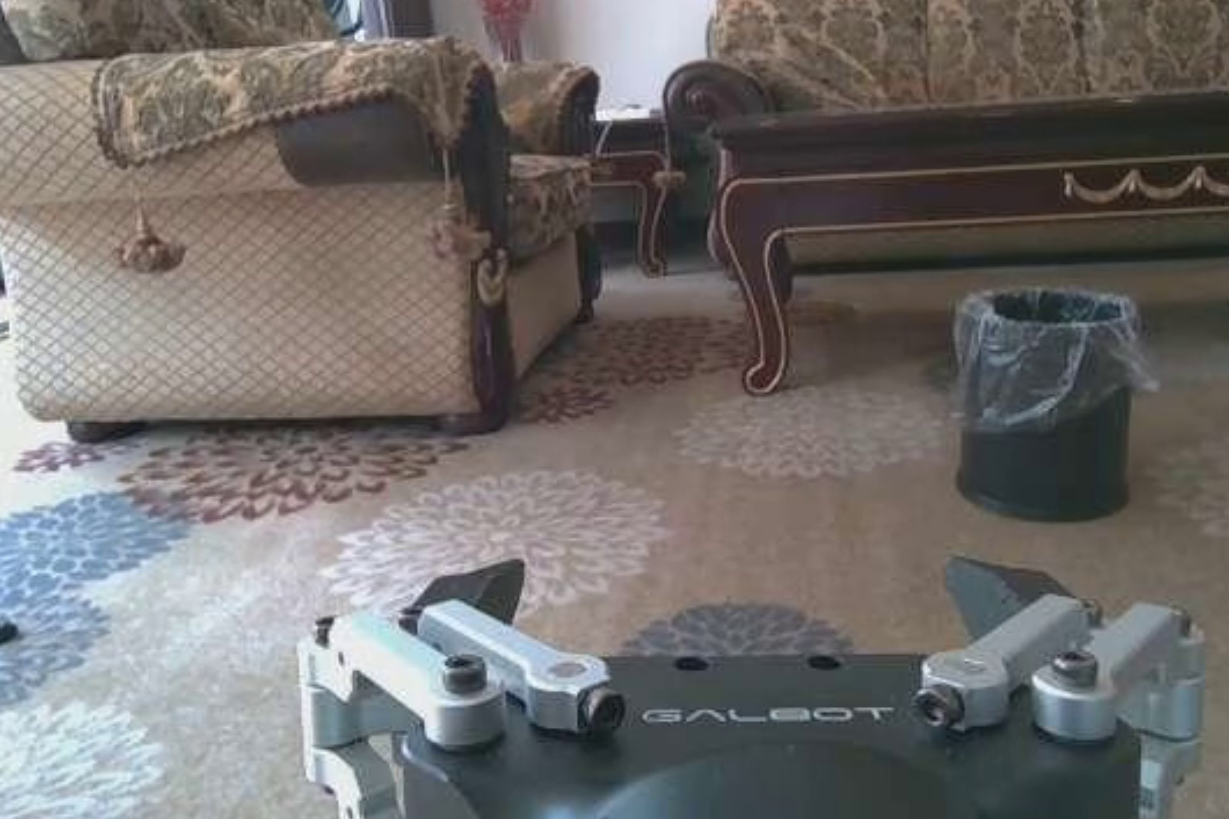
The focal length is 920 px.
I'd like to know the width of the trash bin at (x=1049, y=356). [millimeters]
207 mm
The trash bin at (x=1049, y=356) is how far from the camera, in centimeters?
111.4 cm or so.
